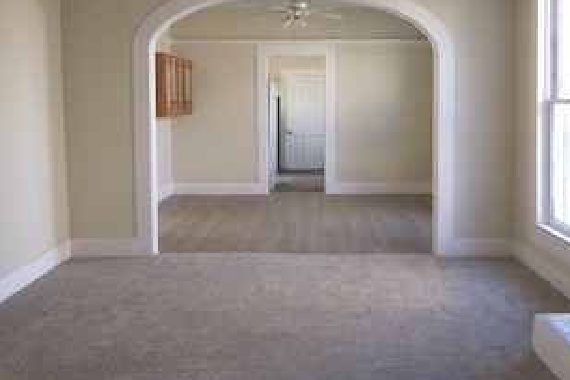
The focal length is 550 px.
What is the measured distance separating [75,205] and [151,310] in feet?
5.33

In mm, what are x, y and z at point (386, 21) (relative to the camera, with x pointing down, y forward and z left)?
(-2421, 7629, -1464)

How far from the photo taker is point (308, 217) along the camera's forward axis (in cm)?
653

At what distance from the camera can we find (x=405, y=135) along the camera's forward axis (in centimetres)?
795

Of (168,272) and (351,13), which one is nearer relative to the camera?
(168,272)

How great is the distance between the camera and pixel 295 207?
713 centimetres

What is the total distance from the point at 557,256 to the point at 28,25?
4.17 meters

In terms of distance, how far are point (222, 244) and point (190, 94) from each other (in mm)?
3423

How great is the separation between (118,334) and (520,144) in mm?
3321

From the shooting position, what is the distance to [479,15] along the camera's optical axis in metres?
4.39

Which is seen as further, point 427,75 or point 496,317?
point 427,75

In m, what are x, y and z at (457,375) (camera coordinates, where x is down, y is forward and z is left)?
(0.88, 2.68, -0.84)

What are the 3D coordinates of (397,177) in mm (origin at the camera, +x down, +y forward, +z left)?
(-197, 8096, -1690)

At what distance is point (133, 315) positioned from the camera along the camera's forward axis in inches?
140

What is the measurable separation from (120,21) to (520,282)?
3.76m

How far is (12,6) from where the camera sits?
3.90m

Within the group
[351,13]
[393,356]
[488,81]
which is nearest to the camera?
[393,356]

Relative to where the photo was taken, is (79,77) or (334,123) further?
(334,123)

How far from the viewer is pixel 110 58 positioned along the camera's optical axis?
4638mm

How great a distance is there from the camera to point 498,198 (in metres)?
4.60

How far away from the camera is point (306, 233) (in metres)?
5.66

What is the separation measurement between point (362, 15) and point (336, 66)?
0.80 metres

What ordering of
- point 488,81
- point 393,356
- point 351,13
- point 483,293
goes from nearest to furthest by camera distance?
1. point 393,356
2. point 483,293
3. point 488,81
4. point 351,13
